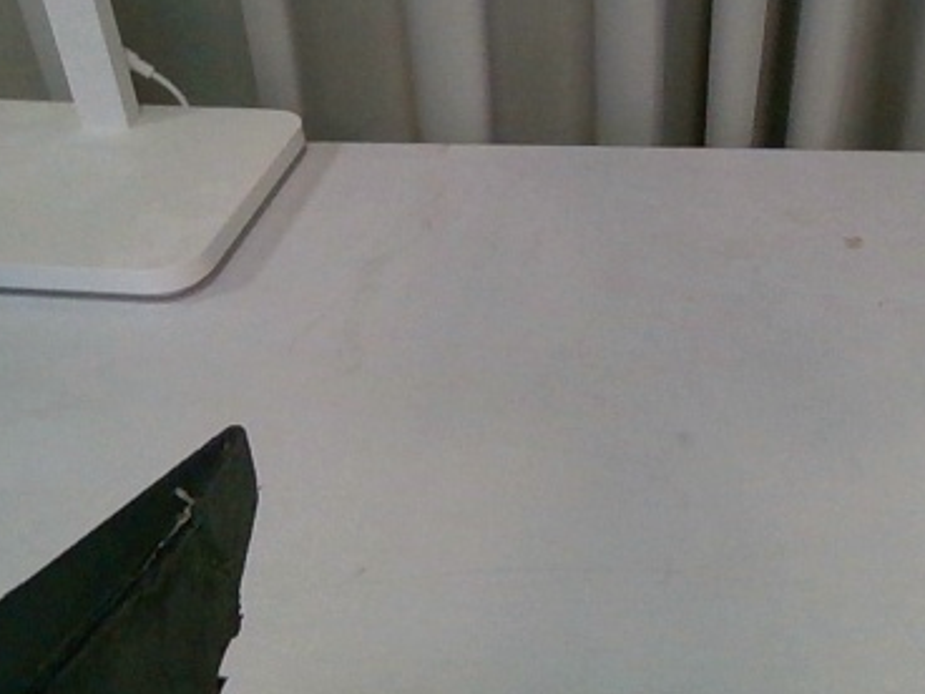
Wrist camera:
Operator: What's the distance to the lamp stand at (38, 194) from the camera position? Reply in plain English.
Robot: Along the camera's viewing axis, the lamp stand at (38, 194) is 0.464m out.
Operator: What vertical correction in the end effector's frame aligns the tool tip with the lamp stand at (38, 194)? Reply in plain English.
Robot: The up/down move of the end effector in its own frame that lines it up with the lamp stand at (38, 194) is 0.149m down.
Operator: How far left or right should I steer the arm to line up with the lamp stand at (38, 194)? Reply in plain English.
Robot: With respect to the gripper tips, the lateral displacement of the lamp stand at (38, 194) is 0.254m left.
